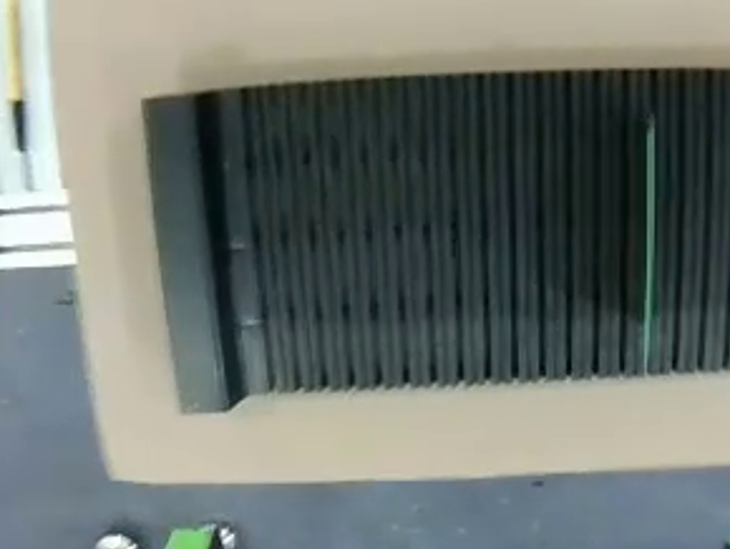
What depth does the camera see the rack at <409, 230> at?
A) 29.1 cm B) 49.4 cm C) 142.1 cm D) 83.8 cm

B

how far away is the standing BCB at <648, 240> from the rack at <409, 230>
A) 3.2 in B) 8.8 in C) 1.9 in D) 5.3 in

D

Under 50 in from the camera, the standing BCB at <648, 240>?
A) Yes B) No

A

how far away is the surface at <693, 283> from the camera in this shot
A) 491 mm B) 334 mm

A

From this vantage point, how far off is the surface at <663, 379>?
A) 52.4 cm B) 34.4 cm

A

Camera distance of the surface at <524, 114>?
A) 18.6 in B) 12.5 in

A

